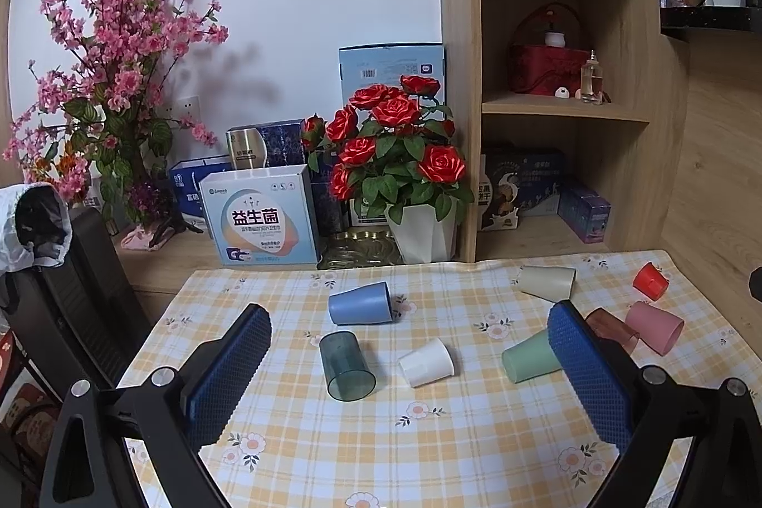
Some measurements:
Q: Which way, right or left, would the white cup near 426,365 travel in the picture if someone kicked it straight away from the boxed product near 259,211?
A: right
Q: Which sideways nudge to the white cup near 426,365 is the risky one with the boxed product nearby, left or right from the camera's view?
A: left
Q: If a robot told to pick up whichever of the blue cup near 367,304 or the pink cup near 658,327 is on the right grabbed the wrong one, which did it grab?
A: the blue cup
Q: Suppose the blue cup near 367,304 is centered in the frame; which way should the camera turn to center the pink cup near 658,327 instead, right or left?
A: right
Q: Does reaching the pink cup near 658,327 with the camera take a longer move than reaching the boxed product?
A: no
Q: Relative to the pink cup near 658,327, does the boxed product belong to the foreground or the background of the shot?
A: the background
